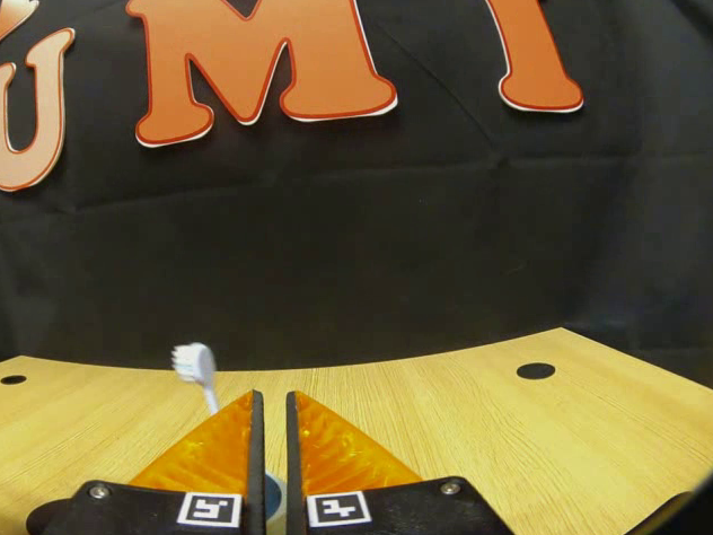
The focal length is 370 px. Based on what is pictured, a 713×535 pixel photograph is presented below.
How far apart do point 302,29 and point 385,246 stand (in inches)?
16.88

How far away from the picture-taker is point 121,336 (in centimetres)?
57.0

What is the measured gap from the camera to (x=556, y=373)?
0.540 meters

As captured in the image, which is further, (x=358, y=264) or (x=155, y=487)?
(x=358, y=264)

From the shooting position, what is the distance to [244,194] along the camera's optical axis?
532mm

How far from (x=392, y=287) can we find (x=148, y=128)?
0.503 m

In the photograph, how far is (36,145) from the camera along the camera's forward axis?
1.423 ft

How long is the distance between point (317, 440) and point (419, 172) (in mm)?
526

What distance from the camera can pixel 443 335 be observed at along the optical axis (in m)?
0.658

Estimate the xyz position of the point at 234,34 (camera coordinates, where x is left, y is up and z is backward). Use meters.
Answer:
(0.173, 0.429, -0.448)

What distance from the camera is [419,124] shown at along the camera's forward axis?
54.3 centimetres

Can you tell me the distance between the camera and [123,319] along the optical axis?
1.843 feet

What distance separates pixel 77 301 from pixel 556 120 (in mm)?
1008

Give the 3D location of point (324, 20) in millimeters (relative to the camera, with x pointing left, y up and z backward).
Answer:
(23, 453, -464)

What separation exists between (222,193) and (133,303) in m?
0.282

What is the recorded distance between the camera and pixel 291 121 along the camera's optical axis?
20.19 inches

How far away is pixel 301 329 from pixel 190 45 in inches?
22.94

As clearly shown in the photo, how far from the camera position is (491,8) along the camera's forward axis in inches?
19.35

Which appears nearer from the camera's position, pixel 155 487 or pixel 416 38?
pixel 155 487

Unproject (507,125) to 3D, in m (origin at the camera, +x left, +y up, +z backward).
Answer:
(-0.284, 0.270, -0.562)
